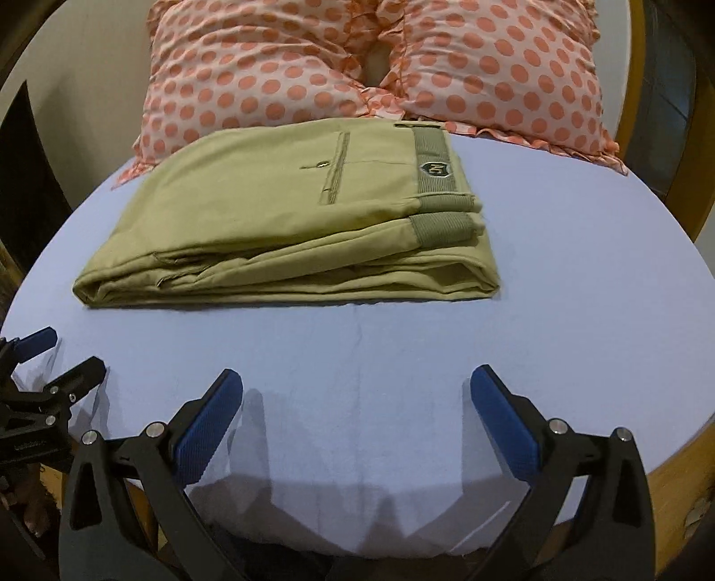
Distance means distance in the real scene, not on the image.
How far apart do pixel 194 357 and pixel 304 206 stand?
11.2 centimetres

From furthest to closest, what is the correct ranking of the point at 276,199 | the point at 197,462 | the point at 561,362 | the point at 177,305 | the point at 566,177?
the point at 566,177
the point at 276,199
the point at 177,305
the point at 561,362
the point at 197,462

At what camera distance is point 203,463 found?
0.215 ft

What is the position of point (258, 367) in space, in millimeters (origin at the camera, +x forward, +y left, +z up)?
(122, 47, -37)

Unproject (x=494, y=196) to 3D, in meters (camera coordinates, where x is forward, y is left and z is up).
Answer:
(0.203, -0.118, 0.080)

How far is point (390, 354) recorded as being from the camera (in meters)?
0.12

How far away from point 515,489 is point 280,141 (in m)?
0.32

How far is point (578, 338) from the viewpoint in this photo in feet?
0.38

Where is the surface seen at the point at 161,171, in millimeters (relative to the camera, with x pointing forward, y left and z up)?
(238, 226, 139)

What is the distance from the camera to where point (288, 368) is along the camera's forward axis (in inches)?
4.79

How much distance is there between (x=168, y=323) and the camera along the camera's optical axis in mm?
142

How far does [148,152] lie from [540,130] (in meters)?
0.64

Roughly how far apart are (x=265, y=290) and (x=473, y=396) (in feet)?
0.38

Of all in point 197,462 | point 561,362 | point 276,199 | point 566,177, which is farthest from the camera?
point 566,177

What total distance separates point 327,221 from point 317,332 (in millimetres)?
56

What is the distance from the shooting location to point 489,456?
3.50 inches

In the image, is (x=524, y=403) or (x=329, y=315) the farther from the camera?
(x=329, y=315)

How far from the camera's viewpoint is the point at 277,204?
0.572ft

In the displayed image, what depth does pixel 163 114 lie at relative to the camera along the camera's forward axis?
0.30 meters

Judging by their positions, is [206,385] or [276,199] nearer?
[206,385]

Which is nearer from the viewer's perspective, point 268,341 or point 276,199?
point 268,341

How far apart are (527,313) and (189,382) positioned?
0.18 meters

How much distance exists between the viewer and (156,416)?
10.4 cm
